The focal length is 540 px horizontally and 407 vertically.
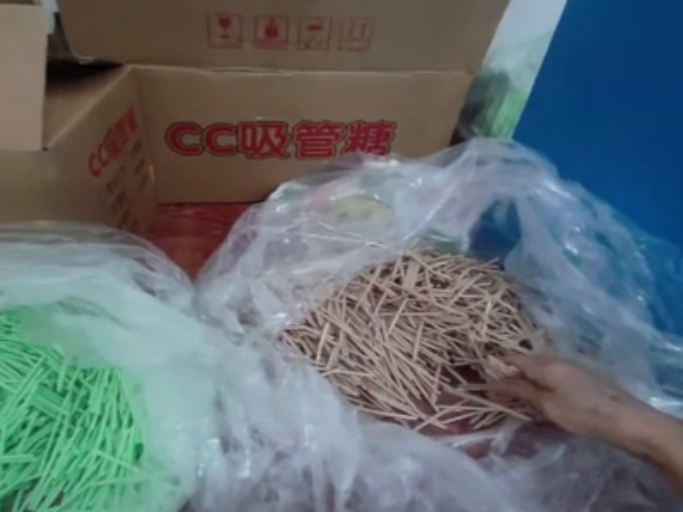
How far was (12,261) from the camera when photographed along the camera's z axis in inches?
15.13

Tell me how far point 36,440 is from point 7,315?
143mm

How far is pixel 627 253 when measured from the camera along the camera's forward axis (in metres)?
0.501

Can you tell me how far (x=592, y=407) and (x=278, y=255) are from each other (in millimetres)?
318

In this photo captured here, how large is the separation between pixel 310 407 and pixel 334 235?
0.763ft

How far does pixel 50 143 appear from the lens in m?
0.397

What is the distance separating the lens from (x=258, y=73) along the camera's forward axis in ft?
2.029

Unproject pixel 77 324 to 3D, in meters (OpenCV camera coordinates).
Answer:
(-0.189, 0.065, 0.369)

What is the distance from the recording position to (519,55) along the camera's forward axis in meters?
0.714

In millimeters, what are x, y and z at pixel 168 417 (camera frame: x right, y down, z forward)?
(-129, 159, 386)

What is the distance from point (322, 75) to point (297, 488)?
57.4 centimetres

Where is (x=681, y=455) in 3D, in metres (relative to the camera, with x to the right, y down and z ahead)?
(0.209, 0.164, 0.346)

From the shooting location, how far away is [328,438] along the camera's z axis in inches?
16.08

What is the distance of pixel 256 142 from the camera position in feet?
2.306

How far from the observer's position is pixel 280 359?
17.02 inches

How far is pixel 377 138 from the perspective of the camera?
73.6cm
